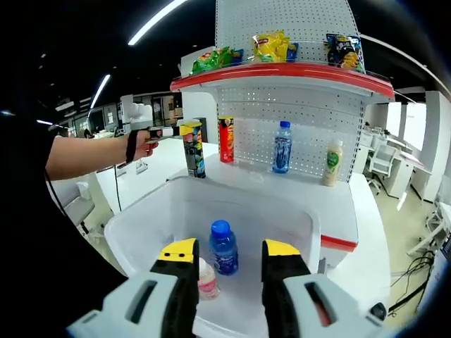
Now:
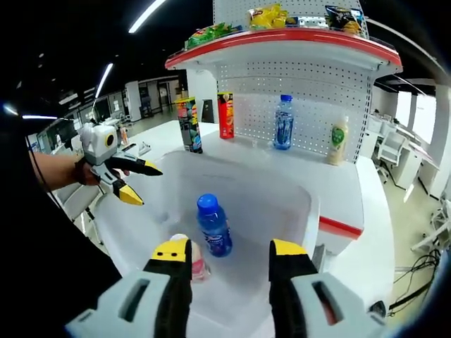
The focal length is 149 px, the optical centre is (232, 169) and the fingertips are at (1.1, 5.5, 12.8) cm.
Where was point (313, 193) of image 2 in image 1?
[314, 216]
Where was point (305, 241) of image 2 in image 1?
[310, 257]
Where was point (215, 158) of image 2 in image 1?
[220, 184]
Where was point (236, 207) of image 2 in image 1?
[242, 229]
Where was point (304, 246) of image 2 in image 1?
[309, 262]
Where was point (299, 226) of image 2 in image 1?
[305, 245]
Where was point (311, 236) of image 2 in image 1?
[314, 254]
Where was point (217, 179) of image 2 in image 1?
[224, 204]
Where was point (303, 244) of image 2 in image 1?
[309, 261]
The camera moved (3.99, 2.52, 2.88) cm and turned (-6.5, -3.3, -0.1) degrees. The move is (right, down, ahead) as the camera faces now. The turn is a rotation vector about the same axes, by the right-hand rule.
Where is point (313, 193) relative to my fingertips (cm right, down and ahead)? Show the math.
Match in image 1: (314, 216)
Lens distortion: too large to triangulate
Depth ≈ 23.6 cm
Right of the camera ≈ 14.7 cm
Down from the camera ≈ 4.5 cm
Offset = (right, down, depth) - fingertips = (14.7, 4.5, 23.6) - (1.1, 5.5, 12.8) = (13.6, -1.0, 10.8) cm
Would closing now pinch that exact spot? no
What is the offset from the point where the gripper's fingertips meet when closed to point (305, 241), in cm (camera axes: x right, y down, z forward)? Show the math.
Match in image 1: (310, 257)
Lens distortion: too large to triangulate
Depth ≈ 16.4 cm
Right of the camera ≈ 9.8 cm
Down from the camera ≈ 9.6 cm
Offset = (right, down, depth) - fingertips = (9.8, 9.6, 16.4) - (1.1, 5.5, 12.8) = (8.7, 4.1, 3.6) cm
Would closing now pinch that exact spot? no
